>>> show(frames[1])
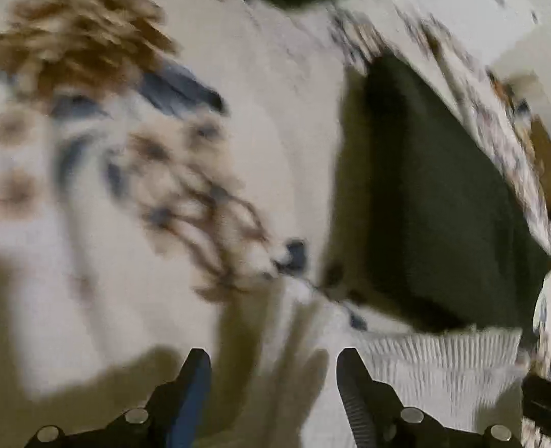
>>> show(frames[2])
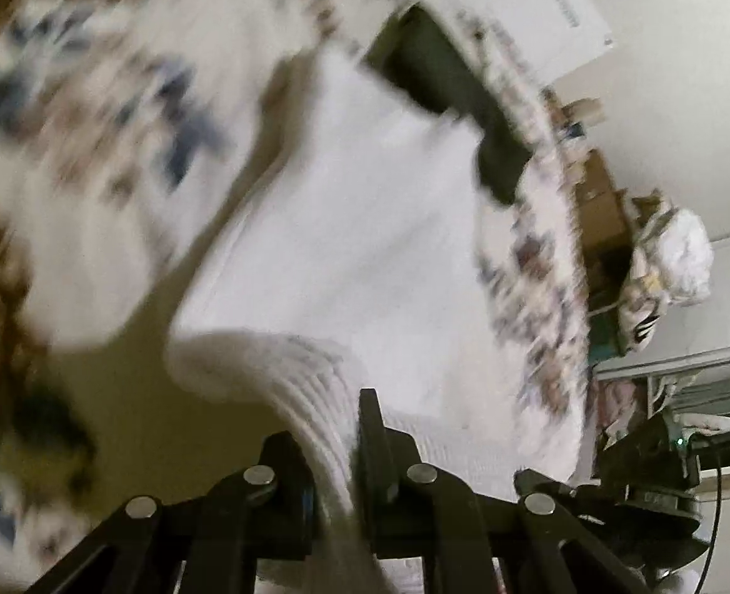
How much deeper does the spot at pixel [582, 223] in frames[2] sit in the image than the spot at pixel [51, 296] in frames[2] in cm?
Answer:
168
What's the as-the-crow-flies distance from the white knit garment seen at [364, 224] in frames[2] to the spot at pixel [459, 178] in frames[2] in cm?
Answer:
18
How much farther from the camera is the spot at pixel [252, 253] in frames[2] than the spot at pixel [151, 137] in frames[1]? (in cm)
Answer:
7
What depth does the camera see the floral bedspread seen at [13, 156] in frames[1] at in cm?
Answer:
11
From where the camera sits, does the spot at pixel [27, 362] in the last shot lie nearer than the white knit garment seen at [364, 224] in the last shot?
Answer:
Yes.
